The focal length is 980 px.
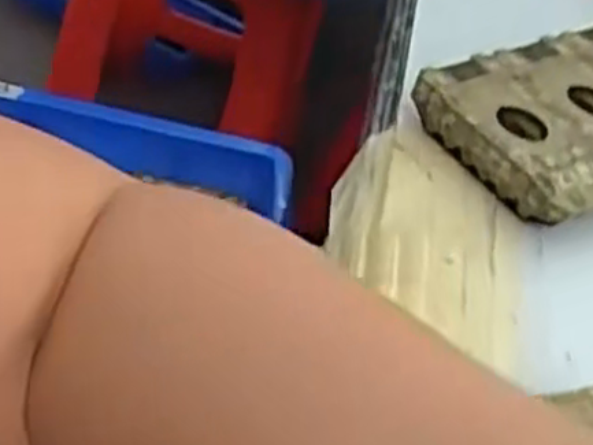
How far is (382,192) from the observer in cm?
43.8

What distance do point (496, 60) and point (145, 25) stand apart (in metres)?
1.061

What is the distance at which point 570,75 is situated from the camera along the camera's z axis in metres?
0.496

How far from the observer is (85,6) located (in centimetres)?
141.7

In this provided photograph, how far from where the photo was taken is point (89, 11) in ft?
4.649

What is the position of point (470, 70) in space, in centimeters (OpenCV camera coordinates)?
(8.1, -7.1, 47.1)

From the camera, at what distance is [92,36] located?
1.470 metres

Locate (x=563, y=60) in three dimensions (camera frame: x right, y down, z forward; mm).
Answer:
(130, -79, 500)

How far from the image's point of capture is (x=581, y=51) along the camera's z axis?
0.511 m

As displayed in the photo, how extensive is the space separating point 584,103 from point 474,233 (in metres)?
0.098

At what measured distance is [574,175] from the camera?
0.436 meters

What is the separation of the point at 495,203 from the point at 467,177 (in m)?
0.018

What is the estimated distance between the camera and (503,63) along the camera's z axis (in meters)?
0.485

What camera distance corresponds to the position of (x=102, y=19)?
4.678 ft

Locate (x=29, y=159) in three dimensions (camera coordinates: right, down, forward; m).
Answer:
(-0.065, -0.016, 0.235)
